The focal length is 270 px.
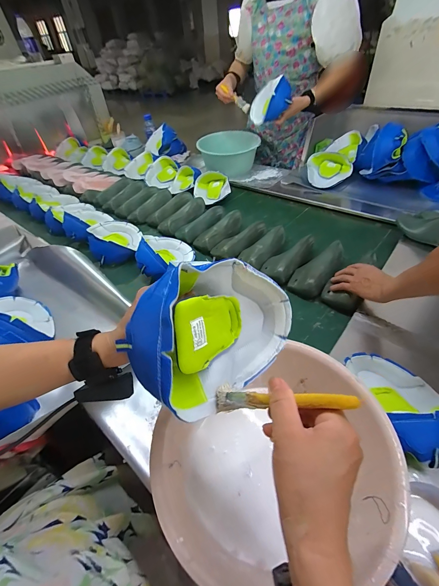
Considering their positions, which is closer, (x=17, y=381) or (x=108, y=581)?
(x=108, y=581)

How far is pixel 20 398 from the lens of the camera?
32.0 centimetres

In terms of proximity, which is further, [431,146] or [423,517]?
[431,146]

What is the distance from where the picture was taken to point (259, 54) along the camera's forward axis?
1161 mm

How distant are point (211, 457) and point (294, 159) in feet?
4.62

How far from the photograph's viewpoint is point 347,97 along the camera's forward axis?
4.252ft

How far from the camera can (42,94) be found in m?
1.72

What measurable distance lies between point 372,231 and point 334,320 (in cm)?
47.6

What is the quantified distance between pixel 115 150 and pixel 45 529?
1.81 metres

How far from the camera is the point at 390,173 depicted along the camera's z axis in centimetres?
106.9

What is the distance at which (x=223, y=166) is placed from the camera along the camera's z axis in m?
1.35

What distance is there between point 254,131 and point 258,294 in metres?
1.39

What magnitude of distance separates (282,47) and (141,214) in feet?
2.98

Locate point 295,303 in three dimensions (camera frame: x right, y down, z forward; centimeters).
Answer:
(20.7, 2.9, 73.5)

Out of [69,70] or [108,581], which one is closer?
[108,581]

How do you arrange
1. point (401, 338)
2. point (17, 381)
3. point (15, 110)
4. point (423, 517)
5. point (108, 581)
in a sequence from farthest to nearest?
point (15, 110), point (401, 338), point (423, 517), point (17, 381), point (108, 581)

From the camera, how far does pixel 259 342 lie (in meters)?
0.36

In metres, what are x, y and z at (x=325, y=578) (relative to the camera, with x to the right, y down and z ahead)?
(0.068, 0.184, 0.173)

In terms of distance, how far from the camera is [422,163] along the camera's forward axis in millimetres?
1030

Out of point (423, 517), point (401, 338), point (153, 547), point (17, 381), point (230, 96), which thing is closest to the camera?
point (17, 381)

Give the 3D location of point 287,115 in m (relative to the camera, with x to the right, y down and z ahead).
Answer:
(0.286, -0.747, 1.132)

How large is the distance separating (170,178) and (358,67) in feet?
3.27

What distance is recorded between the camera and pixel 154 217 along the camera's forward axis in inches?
42.05
